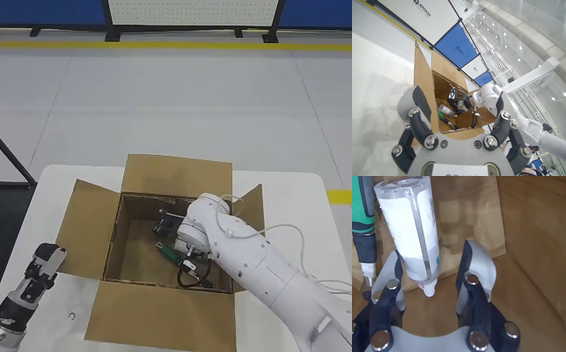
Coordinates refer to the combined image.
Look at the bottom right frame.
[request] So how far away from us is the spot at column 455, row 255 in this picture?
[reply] 171 millimetres
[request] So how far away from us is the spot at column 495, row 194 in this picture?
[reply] 124 millimetres
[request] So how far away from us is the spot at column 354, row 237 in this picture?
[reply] 103 millimetres
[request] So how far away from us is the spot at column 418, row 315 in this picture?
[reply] 168 millimetres
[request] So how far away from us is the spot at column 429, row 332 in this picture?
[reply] 151 millimetres
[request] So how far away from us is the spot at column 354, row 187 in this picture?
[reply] 70 millimetres
